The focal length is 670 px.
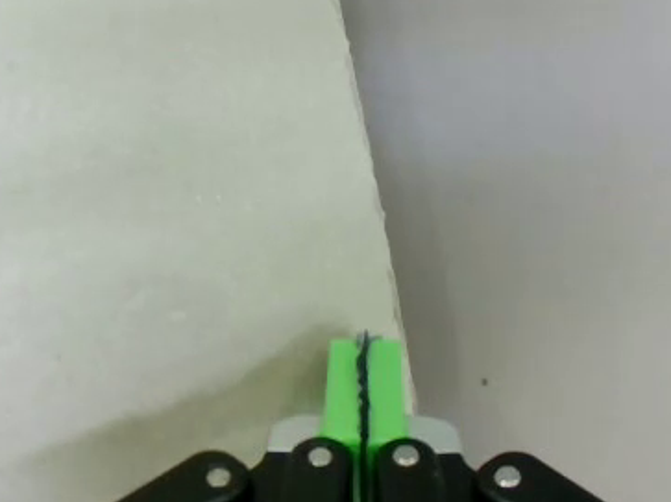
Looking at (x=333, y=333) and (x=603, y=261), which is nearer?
(x=333, y=333)

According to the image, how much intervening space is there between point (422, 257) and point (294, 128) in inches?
2.86

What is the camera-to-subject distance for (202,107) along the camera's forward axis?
5.17 inches

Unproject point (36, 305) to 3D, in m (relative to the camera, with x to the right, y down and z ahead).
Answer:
(-0.060, 0.012, 0.124)

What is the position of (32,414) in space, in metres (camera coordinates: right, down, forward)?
(-0.064, 0.036, 0.128)

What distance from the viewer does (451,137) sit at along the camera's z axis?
0.187 metres

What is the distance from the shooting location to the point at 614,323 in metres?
0.203

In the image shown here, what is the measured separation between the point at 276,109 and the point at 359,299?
0.048 metres

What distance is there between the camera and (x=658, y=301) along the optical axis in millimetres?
202

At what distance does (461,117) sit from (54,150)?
4.50 inches

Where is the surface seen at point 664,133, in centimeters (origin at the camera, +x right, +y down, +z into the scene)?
(10.3, -3.5, 18.7)

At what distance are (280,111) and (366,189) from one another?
0.027m

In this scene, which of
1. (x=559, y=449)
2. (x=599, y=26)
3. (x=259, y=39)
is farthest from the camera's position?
(x=559, y=449)

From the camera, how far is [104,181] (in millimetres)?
126

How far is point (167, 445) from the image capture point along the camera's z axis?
14.2 cm

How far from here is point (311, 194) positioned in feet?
0.474

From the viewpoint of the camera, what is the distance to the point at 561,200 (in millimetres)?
192

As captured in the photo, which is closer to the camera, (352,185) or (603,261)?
(352,185)

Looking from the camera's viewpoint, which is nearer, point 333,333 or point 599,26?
point 333,333

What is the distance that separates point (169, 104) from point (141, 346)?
0.167 ft

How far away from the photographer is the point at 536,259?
197mm

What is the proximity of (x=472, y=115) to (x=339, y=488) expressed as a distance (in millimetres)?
122

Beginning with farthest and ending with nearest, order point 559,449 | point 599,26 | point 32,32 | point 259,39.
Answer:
1. point 559,449
2. point 599,26
3. point 259,39
4. point 32,32
